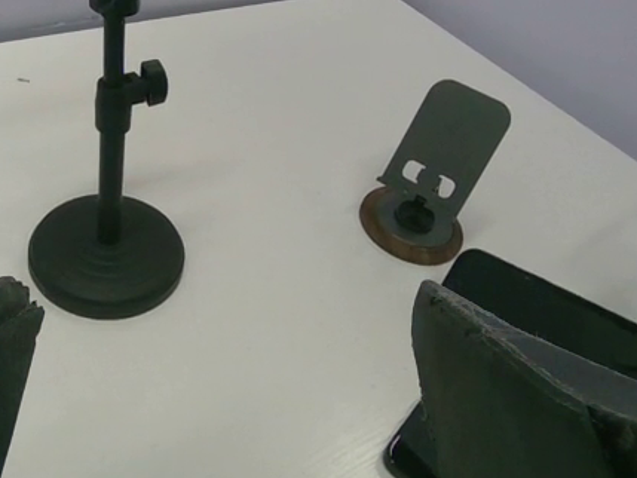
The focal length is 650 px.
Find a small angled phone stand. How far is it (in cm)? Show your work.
Location: (409, 211)
Endpoints: (396, 255), (478, 92)
Size in pixels = √((478 − 396)² + (255 − 92)²) = 182 px
Physical size ≈ 14.6 cm
Depth = focal length × physical size / size in pixels = 650 × 14.6 / 182 = 52.1 cm
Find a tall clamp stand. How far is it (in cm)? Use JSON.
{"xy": [107, 244], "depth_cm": 46.3}
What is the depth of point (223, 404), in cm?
41.2
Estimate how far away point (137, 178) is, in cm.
55.1
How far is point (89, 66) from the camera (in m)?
0.658
